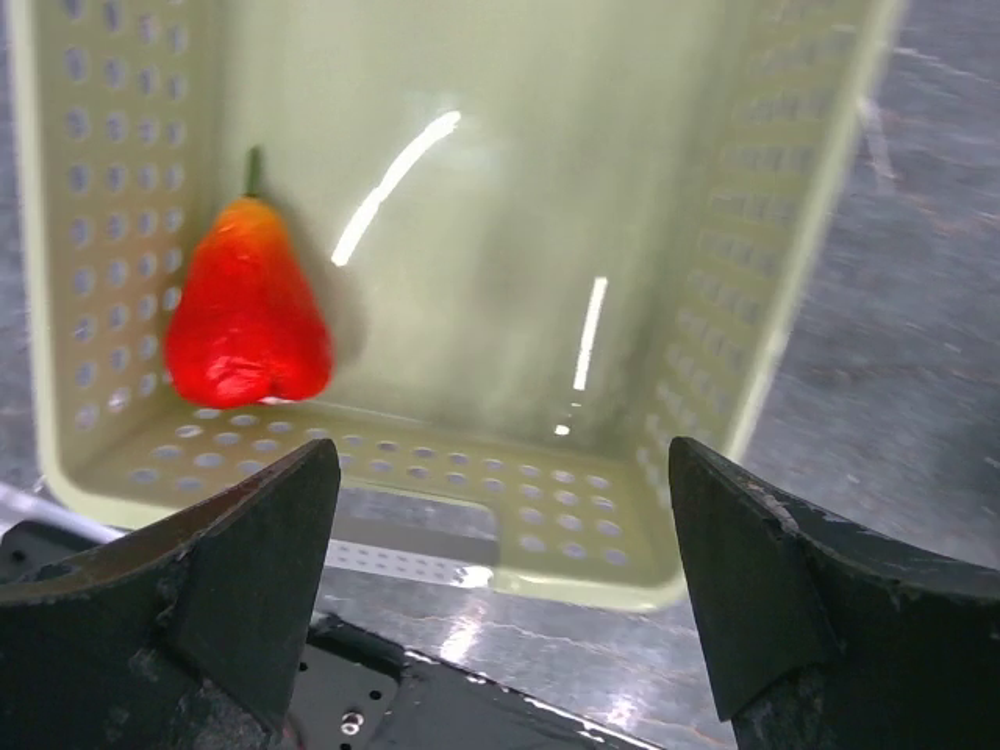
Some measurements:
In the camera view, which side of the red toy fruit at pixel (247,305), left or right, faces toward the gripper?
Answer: right
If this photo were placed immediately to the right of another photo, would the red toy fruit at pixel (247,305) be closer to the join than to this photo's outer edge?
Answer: yes
